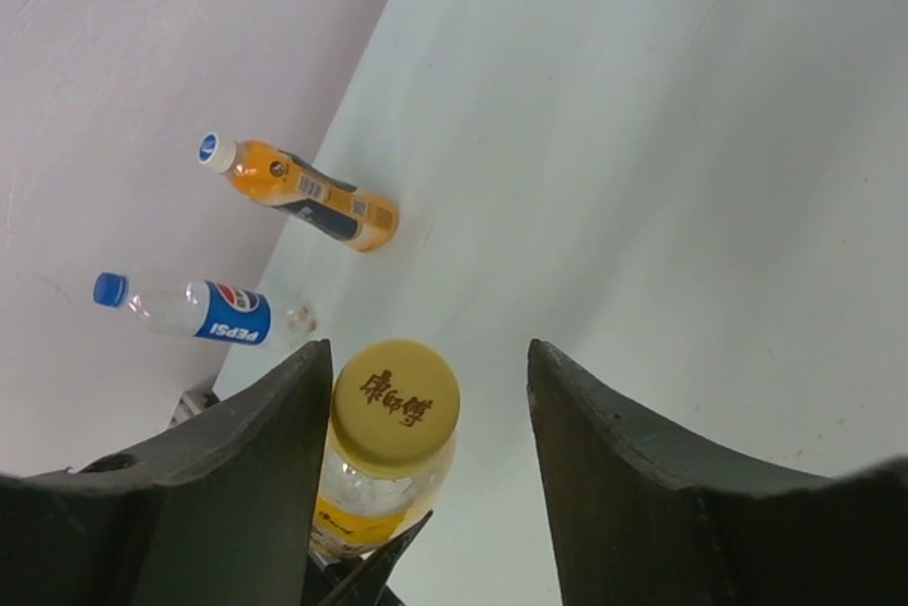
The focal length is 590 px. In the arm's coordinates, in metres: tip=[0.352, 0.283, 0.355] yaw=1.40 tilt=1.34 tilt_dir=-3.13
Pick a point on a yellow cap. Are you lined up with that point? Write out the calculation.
Yellow cap: pixel (394, 414)
Spot straight below the gripper: (428, 353)
Offset right in the picture ≈ -0.002 m
Offset up in the picture ≈ -0.017 m
Picture right, in the arm's axes = (cos(yaw), sin(yaw)) = (cos(1.40), sin(1.40)) = (0.170, 0.985)
Picture up, in the arm's axes = (-sin(yaw), cos(yaw)) = (-0.985, 0.170)
Move = offset right × picture right + offset up × picture up = -0.002 × (0.170, 0.985) + (-0.017) × (-0.985, 0.170) = (0.016, -0.005) m
New position = tip + move = (0.352, 0.283) + (0.016, -0.005) = (0.368, 0.278) m
Distance to move = √(0.016² + (-0.005)²) = 0.017 m
Lined up (within 0.02 m)? 0.017 < 0.02, so yes
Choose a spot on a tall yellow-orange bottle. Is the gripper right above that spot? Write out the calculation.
Tall yellow-orange bottle: pixel (271, 176)
Spot straight below the gripper: (428, 353)
Offset right in the picture ≈ -0.298 m
Offset up in the picture ≈ 0.248 m
Picture right, in the arm's axes = (cos(yaw), sin(yaw)) = (cos(1.40), sin(1.40)) = (0.170, 0.985)
Picture up, in the arm's axes = (-sin(yaw), cos(yaw)) = (-0.985, 0.170)
Move = offset right × picture right + offset up × picture up = -0.298 × (0.170, 0.985) + 0.248 × (-0.985, 0.170) = (-0.295, -0.251) m
New position = tip + move = (0.352, 0.283) + (-0.295, -0.251) = (0.057, 0.032) m
Distance to move = √((-0.295)² + (-0.251)²) = 0.387 m
Lined up (within 0.02 m)? 0.387 ≥ 0.02, so no
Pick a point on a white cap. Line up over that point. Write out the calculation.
White cap: pixel (218, 151)
Spot straight below the gripper: (428, 353)
Offset right in the picture ≈ -0.310 m
Offset up in the picture ≈ 0.255 m
Picture right, in the arm's axes = (cos(yaw), sin(yaw)) = (cos(1.40), sin(1.40)) = (0.170, 0.985)
Picture up, in the arm's axes = (-sin(yaw), cos(yaw)) = (-0.985, 0.170)
Move = offset right × picture right + offset up × picture up = -0.310 × (0.170, 0.985) + 0.255 × (-0.985, 0.170) = (-0.304, -0.262) m
New position = tip + move = (0.352, 0.283) + (-0.304, -0.262) = (0.048, 0.021) m
Distance to move = √((-0.304)² + (-0.262)²) = 0.401 m
Lined up already (within 0.02 m)? 0.401 ≥ 0.02, so no
